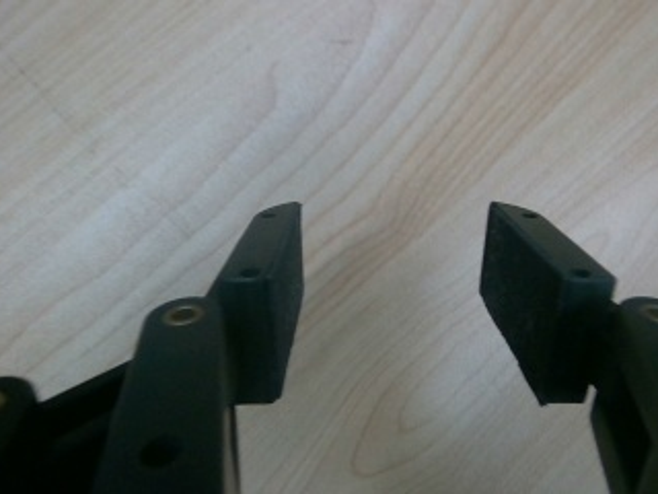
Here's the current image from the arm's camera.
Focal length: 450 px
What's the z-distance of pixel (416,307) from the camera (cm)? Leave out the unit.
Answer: 15.8
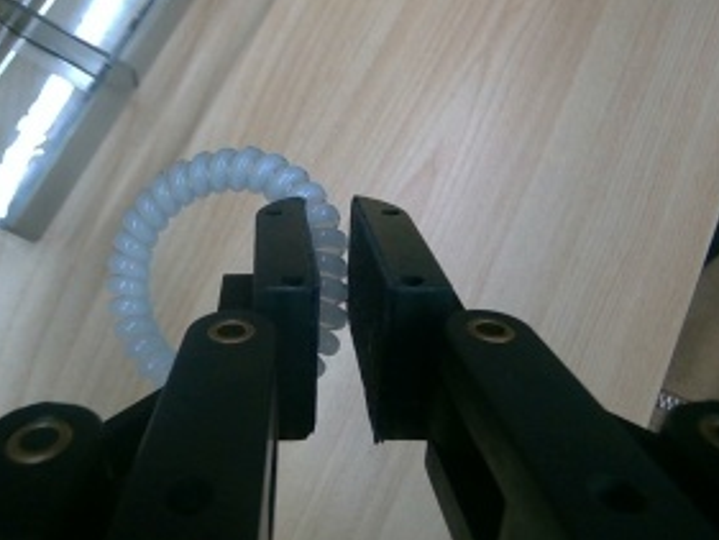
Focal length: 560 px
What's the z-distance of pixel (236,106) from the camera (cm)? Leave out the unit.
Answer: 19.8
